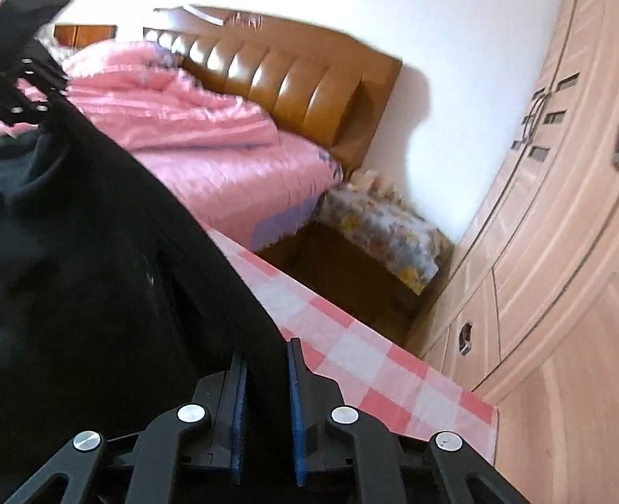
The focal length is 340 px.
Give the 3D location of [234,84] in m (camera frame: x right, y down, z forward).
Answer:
(-0.362, -0.873, 1.564)

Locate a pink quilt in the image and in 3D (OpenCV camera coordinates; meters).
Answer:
[182, 135], at (-0.390, -0.371, 0.964)

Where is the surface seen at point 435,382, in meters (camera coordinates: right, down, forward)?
(0.150, 0.147, 0.350)

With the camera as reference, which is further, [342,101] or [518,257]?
[342,101]

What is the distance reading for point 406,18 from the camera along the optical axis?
1.264 metres

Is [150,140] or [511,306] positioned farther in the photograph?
[150,140]

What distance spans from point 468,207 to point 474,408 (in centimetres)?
131.7

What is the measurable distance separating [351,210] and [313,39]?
879 mm

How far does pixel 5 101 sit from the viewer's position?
0.602ft

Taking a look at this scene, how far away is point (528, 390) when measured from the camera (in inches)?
12.37

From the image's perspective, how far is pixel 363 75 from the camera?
136.1 cm

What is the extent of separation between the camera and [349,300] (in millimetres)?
1471

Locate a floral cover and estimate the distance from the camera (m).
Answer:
(385, 227), 1.276 m

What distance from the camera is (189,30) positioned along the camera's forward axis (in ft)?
5.349

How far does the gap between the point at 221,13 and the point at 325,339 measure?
6.481 ft

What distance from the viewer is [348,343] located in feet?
1.170

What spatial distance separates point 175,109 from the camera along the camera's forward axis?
1.121m

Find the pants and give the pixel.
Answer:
(46, 288)

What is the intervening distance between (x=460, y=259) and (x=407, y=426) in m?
1.034

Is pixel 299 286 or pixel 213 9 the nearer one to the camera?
pixel 299 286
